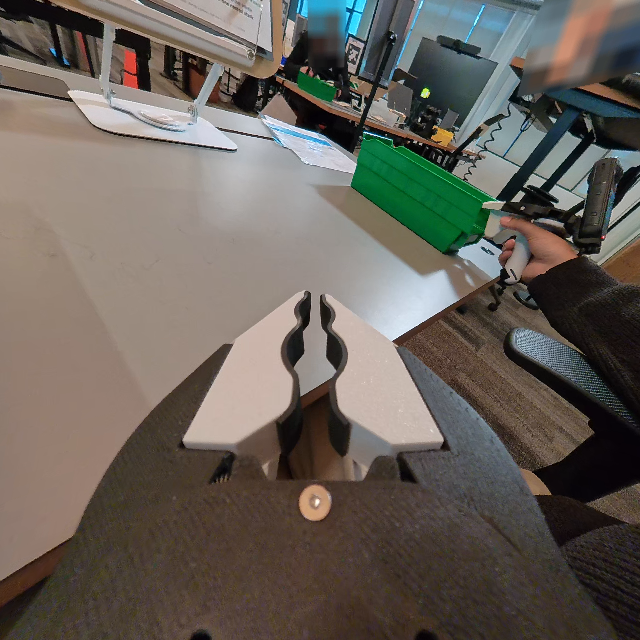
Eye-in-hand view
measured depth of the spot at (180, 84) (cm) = 389.4
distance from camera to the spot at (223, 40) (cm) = 37.4
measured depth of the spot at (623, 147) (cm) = 176.0
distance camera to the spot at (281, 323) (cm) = 10.6
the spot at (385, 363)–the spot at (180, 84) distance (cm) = 551.8
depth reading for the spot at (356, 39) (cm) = 304.7
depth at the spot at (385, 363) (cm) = 8.7
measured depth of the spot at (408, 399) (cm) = 7.6
